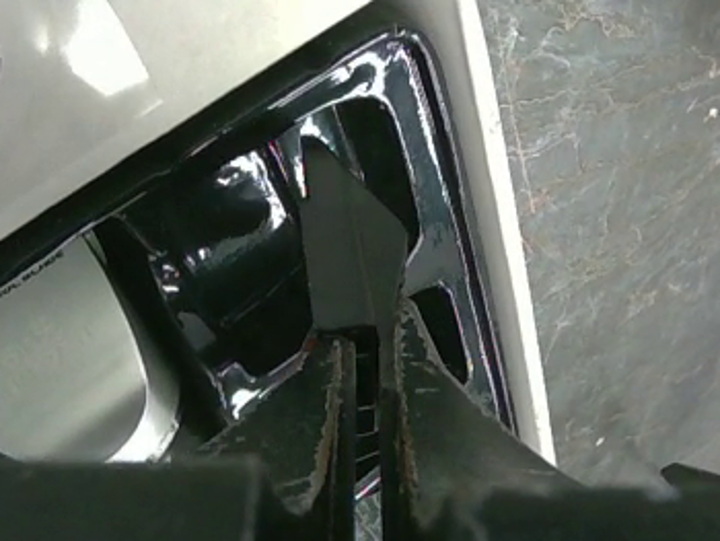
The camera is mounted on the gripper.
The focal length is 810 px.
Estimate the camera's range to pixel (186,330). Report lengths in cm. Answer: 16.5 centimetres, roughly.
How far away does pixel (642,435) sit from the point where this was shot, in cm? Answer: It's about 51.6 centimetres away.
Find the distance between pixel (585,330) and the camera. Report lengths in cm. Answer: I'd estimate 39.0 centimetres.
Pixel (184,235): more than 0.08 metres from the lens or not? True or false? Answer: True
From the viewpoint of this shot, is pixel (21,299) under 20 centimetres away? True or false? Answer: True
